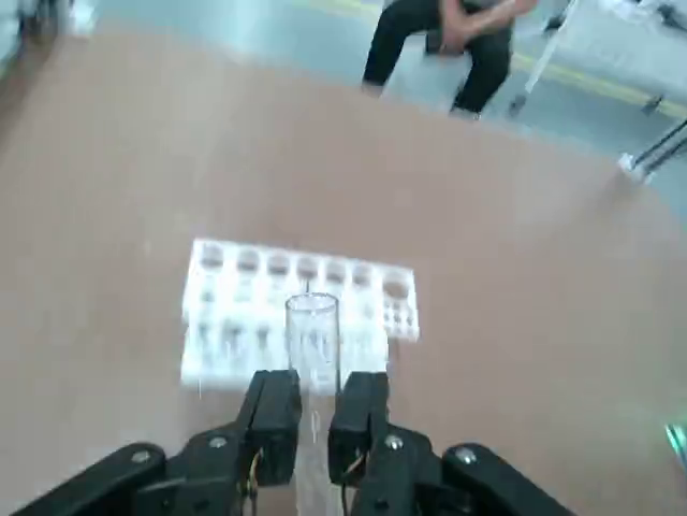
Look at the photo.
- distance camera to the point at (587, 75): 298 cm.
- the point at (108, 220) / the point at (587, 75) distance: 347 cm.
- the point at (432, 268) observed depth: 58 cm.
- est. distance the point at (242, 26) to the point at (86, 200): 198 cm.
